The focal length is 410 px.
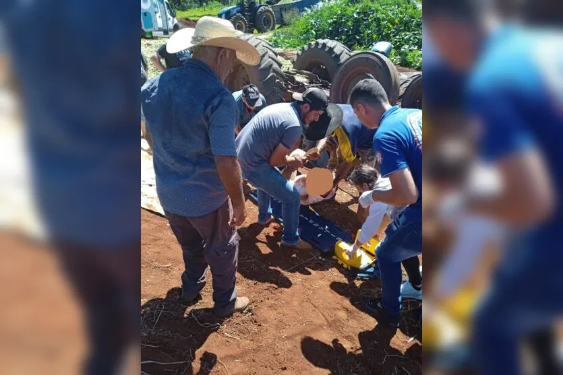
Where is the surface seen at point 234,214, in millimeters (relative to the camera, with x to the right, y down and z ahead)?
(-295, 171, 2607)

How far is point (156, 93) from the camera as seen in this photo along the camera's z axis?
2408 mm

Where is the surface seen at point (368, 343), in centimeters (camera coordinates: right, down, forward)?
(64, 114, 301)

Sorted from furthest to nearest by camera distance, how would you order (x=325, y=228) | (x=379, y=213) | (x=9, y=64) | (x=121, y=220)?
(x=325, y=228) > (x=379, y=213) > (x=121, y=220) > (x=9, y=64)

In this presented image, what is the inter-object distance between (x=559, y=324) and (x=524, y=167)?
241 millimetres

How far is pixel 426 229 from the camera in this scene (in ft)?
2.19

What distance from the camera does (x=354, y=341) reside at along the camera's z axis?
9.87ft

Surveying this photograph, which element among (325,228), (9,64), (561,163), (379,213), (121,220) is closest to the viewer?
(561,163)

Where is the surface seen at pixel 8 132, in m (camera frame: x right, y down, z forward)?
(-0.44, -0.09, 0.66)

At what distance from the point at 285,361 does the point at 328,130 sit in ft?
7.23

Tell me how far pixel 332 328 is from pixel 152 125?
1962 millimetres

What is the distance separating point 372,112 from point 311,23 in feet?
48.6

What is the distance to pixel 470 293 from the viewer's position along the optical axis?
0.61 meters

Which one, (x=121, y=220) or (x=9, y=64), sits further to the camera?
(x=121, y=220)

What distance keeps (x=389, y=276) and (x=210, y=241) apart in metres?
1.28

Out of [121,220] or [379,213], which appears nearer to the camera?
[121,220]

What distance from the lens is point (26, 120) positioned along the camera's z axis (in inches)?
26.3

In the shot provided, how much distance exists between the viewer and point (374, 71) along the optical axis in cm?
634

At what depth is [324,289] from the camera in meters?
3.59

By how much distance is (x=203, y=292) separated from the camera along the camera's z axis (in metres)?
3.33

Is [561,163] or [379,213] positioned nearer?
[561,163]

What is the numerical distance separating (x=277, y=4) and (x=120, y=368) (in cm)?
2406

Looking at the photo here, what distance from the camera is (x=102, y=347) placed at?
0.79 metres
